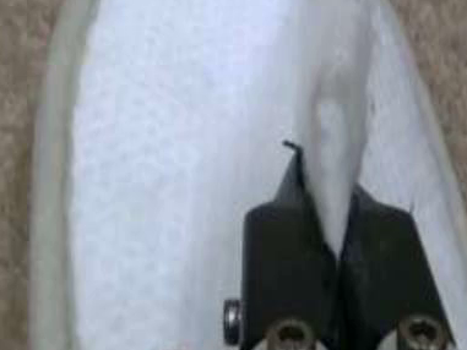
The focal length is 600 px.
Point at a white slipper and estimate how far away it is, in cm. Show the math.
Position in the image: (227, 28)
Edges: (34, 169), (430, 106)
Size in the image = √((430 - 34)² + (169 - 106)²) = 401 px
Real size ≈ 11.5 cm
Distance = focal length × real size / size in the image = 600 × 11.5 / 401 = 17.2 cm
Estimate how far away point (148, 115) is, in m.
0.16
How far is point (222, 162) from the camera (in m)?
0.15
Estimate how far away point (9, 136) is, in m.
0.17
